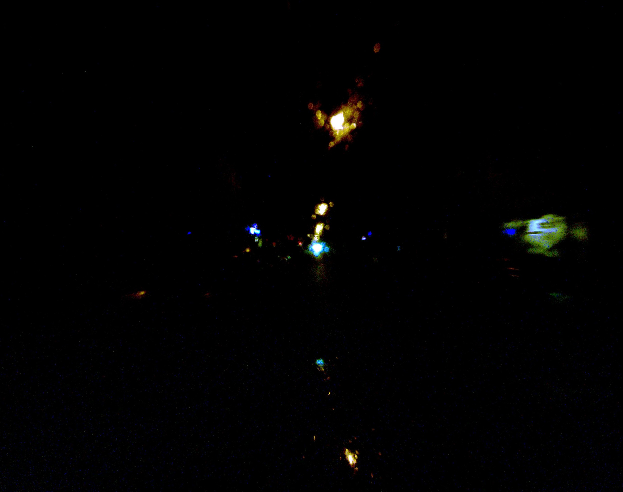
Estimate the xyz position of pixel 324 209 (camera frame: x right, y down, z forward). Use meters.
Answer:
(2.07, -7.13, 39.63)

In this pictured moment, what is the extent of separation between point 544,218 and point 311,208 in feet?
120

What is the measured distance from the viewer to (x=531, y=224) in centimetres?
1086

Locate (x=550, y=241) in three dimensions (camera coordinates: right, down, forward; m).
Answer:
(9.45, -0.27, 8.69)

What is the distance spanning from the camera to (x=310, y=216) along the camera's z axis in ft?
138

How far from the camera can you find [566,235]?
812cm

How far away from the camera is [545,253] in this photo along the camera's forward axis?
8.89 metres

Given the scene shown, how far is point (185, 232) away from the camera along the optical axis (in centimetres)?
964

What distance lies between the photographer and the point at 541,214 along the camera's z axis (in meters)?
8.90

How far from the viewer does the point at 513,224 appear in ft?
35.7

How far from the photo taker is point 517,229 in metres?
10.2

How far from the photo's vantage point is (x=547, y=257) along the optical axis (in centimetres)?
877

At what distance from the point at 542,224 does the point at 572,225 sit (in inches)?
113

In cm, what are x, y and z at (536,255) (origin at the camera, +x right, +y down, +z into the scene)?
(960, 29, 940)
